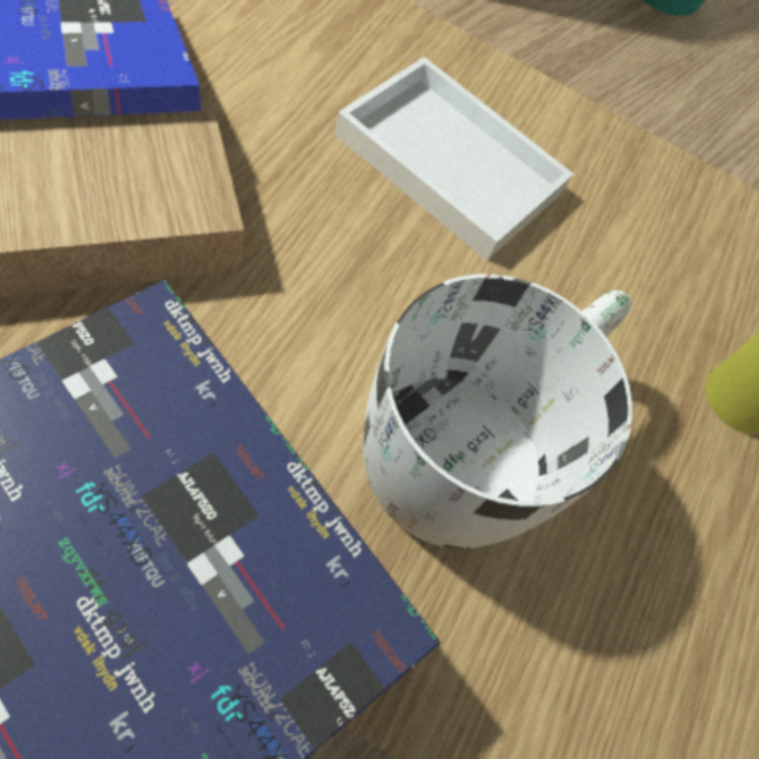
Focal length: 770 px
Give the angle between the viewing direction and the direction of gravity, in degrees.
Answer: 30
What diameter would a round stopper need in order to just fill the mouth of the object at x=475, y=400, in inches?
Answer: 3
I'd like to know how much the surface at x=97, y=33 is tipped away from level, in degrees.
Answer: 18
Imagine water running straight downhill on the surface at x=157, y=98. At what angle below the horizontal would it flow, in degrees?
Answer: 72
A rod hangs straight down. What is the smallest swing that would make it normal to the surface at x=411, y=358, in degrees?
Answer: 83
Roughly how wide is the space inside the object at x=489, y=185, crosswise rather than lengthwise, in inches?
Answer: 2
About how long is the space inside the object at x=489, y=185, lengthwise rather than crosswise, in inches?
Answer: 3
